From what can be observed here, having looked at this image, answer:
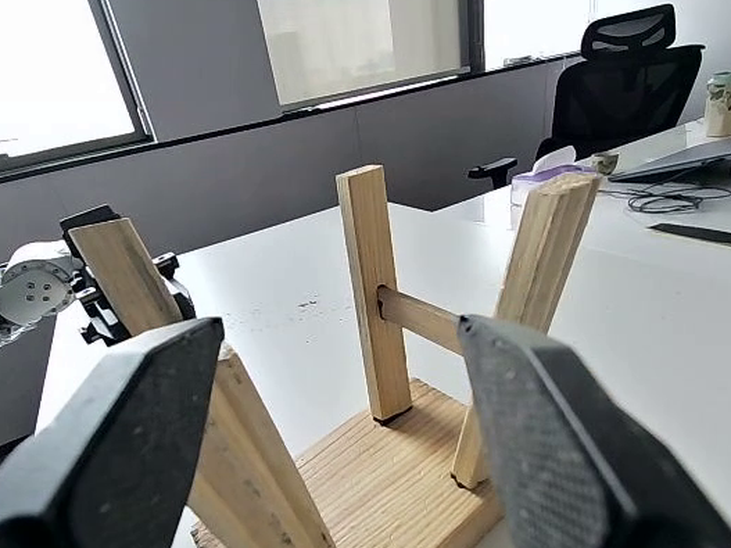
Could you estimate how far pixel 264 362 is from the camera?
0.510m

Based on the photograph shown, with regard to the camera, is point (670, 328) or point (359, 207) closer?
point (359, 207)

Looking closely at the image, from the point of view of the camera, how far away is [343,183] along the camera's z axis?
0.925ft

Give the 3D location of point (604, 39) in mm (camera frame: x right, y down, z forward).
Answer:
(836, -818, 1552)

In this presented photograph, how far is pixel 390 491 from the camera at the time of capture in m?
0.284

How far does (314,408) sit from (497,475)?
0.354 meters

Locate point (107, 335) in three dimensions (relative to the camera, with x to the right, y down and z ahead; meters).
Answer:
(-0.172, 0.041, 0.275)

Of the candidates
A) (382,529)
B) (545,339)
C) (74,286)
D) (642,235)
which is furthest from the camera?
(642,235)

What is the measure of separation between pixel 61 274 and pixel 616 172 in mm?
1006

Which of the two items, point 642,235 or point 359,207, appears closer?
point 359,207

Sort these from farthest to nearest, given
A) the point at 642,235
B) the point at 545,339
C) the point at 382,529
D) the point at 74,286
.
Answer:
the point at 642,235
the point at 74,286
the point at 382,529
the point at 545,339

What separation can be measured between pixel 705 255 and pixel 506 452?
0.642 meters

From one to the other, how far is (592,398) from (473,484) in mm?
245

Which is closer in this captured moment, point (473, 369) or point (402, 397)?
point (473, 369)

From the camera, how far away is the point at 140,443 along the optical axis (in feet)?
0.220

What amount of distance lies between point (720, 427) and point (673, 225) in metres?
0.434

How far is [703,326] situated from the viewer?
43.5cm

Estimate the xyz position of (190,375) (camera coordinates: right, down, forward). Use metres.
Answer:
(-0.036, 0.021, 0.085)

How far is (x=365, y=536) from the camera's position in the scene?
0.844ft

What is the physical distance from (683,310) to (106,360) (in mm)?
558

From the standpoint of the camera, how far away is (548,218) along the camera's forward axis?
182mm

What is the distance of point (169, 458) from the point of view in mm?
75

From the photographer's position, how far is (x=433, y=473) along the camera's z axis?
292 mm
